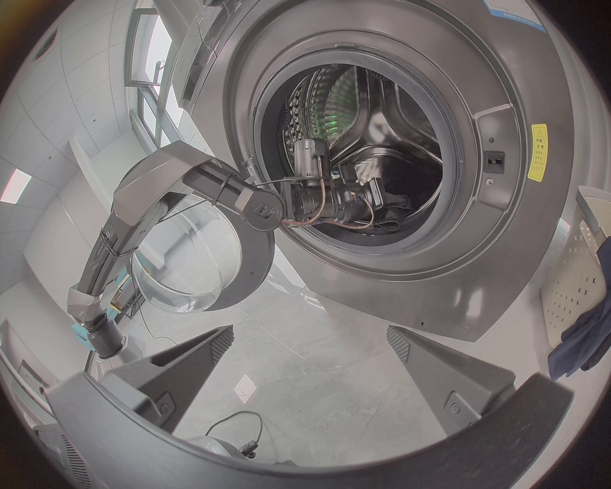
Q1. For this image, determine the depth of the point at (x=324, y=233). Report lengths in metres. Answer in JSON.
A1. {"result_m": 0.351}

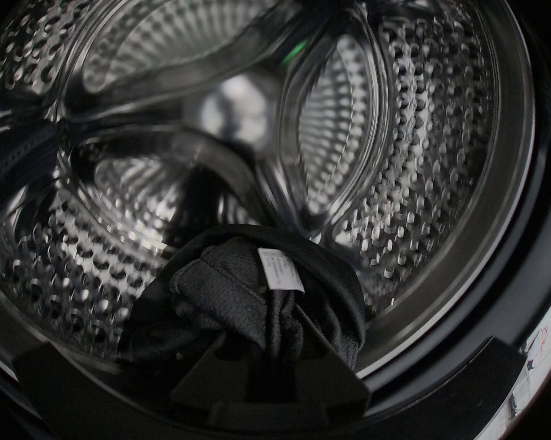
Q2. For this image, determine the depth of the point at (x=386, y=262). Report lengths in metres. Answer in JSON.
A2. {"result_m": 0.205}

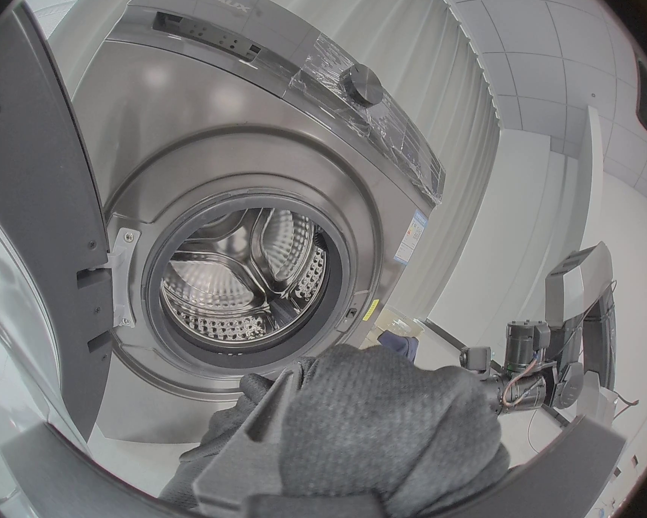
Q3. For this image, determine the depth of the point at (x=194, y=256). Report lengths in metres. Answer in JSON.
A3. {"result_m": 0.455}

